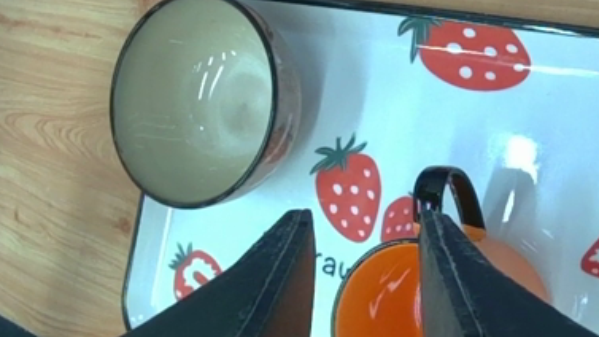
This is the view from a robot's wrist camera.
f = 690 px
Please tell me the depth of pixel <80, 259> as seen from the camera. Use a full sentence.
The camera sees pixel <80, 259> at a depth of 56.5 centimeters.

farther from camera: pixel <523, 78> or pixel <291, 317>? Use a full sentence.
Out of pixel <523, 78> and pixel <291, 317>, the one further from the camera is pixel <523, 78>.

Tell me the distance from the viewpoint to pixel <204, 201>. Use a full sentence.
The z-distance from the camera to pixel <204, 201> is 40.2 centimeters.

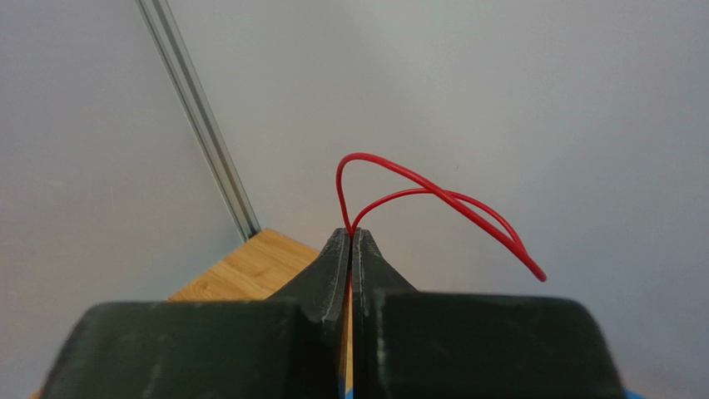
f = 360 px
Please tell me the depth of pixel <434, 61> as seen from the camera. Use a full sentence.
The camera sees pixel <434, 61> at a depth of 27.9 centimeters.

farther from camera: pixel <513, 48> or pixel <612, 317>? Use a full sentence.
Out of pixel <513, 48> and pixel <612, 317>, the one further from the camera is pixel <612, 317>.

Tell me the distance from the viewpoint to pixel <131, 18>. Use a full sentence.
The z-distance from the camera to pixel <131, 18> is 49.9 centimeters.

